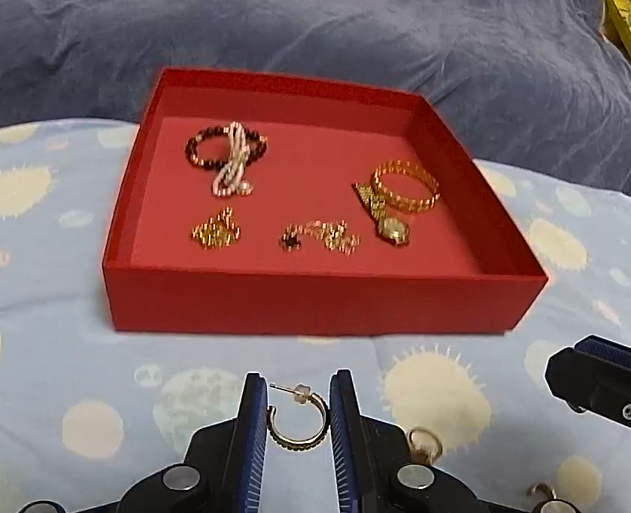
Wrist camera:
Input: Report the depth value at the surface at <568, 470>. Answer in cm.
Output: ~21.5 cm
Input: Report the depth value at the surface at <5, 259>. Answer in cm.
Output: ~23.3 cm
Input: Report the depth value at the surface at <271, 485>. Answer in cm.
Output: ~18.4 cm
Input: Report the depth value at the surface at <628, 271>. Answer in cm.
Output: ~37.8 cm
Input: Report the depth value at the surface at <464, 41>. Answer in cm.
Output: ~85.4 cm
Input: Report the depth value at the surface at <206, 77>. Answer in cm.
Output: ~37.0 cm
